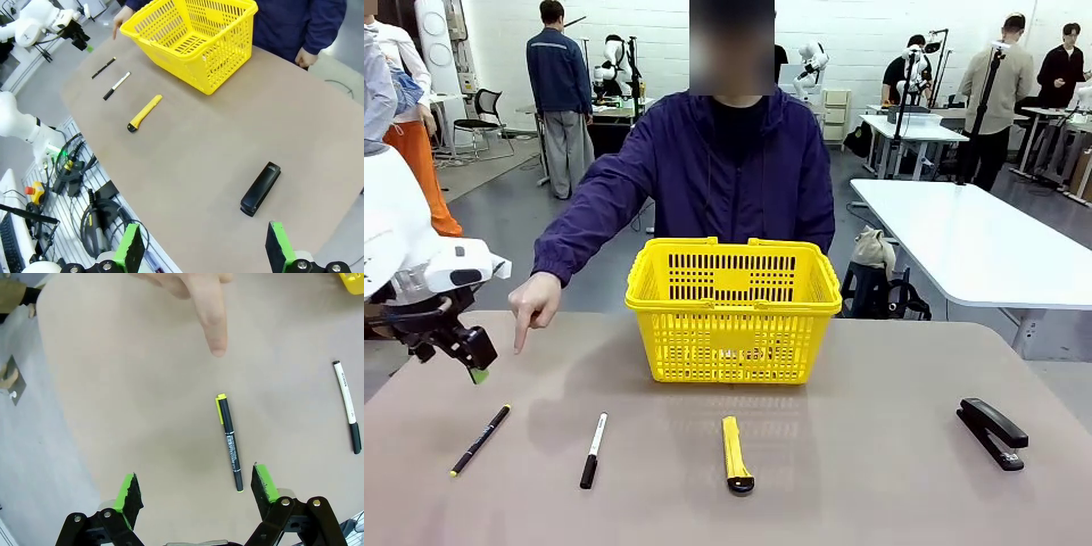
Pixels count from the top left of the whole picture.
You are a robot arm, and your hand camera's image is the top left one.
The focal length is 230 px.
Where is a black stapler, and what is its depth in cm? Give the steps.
Pixel: (261, 188)
Opposite edges: (244, 212), (274, 164)
Apparent span = √((274 − 244)² + (212 − 164)²) = 57 px
Physical span ≈ 11.5 cm
Depth = focal length × physical span ÷ apparent span = 230 × 11.5 ÷ 57 = 46.4 cm
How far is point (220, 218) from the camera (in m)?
0.504
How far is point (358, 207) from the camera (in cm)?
89.2
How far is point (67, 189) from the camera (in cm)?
74.9
